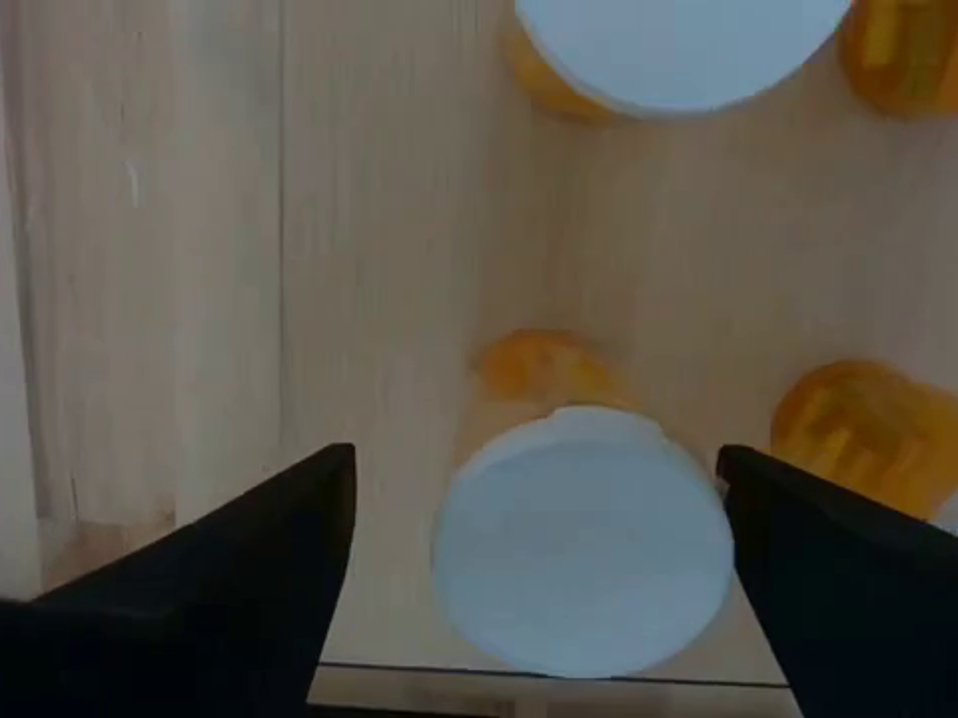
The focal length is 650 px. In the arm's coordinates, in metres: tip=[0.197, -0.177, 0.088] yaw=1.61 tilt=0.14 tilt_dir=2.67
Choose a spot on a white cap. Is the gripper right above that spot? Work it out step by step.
White cap: pixel (583, 541)
Where the gripper would land: (547, 477)
Offset right in the image ≈ 0.002 m
Offset up in the image ≈ -0.001 m
Image right, in the arm's axes = (cos(yaw), sin(yaw)) = (cos(1.61), sin(1.61)) = (-0.039, 0.999)
Image up, in the arm's axes = (-sin(yaw), cos(yaw)) = (-0.999, -0.039)
Move = offset right * image right + offset up * image up = 0.002 * (-0.039, 0.999) + (-0.001) * (-0.999, -0.039) = (0.001, 0.002) m
Target = tip + move = (0.197, -0.177) + (0.001, 0.002) = (0.198, -0.175) m
Distance to move = sqrt(0.001^2 + 0.002^2) = 0.002 m
Lined up (within 0.02 m)? 0.002 < 0.02, so yes
